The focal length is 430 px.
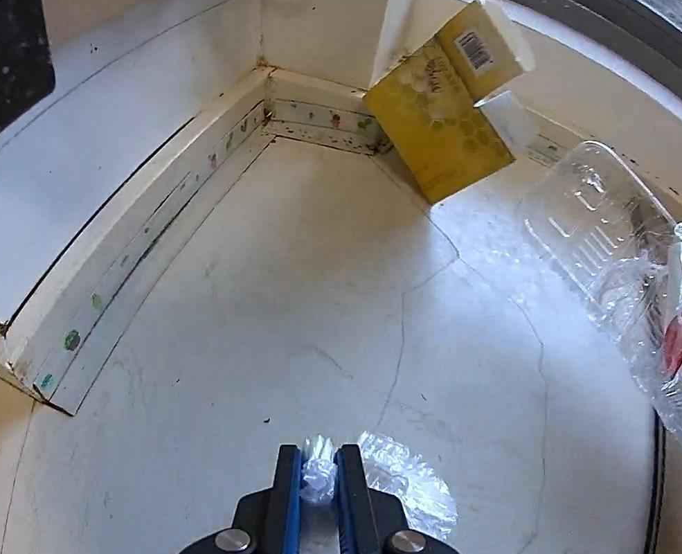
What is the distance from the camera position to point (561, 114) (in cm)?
34.7

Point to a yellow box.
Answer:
[441, 124]

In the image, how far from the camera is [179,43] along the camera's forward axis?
206mm

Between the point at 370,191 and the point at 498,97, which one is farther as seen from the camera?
the point at 370,191

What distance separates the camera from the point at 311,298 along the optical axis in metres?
0.228

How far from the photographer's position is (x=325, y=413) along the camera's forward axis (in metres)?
0.190

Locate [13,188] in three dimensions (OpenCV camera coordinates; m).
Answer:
(-0.131, -0.043, 0.135)

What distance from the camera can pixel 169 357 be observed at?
0.194 meters

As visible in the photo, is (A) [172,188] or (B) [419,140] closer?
(A) [172,188]

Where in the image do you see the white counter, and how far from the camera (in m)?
[243, 311], 0.217 m

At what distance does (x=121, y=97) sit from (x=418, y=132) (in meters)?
0.178

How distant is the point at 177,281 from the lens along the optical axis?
22.3cm

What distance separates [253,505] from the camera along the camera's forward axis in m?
0.085

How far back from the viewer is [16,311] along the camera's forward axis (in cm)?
15.4

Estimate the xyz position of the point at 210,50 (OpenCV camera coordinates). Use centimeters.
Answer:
(-7.9, -15.0, 23.9)

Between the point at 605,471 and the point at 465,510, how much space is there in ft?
0.316

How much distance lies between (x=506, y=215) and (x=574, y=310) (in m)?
0.087

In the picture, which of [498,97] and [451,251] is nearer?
[498,97]

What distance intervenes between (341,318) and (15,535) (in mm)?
199
